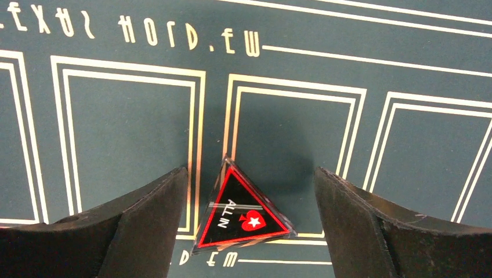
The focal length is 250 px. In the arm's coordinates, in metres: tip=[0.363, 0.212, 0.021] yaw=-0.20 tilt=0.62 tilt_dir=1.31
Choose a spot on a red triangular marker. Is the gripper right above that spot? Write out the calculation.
Red triangular marker: pixel (243, 221)
Spot straight below the gripper: (247, 185)
Gap right in the picture: about -0.002 m
Gap up in the picture: about -0.025 m
Picture right, in the arm's axes = (cos(yaw), sin(yaw)) = (cos(-0.20), sin(-0.20)) = (0.980, -0.199)
Picture up, in the arm's axes = (-sin(yaw), cos(yaw)) = (0.199, 0.980)
Move = gap right * picture right + gap up * picture up = -0.002 * (0.980, -0.199) + (-0.025) * (0.199, 0.980) = (-0.007, -0.024) m
New position = tip + move = (0.363, 0.212) + (-0.007, -0.024) = (0.356, 0.188) m
Length of the move = sqrt((-0.007)^2 + (-0.024)^2) = 0.025 m
Lined up (within 0.02 m)? 0.025 >= 0.02, so no
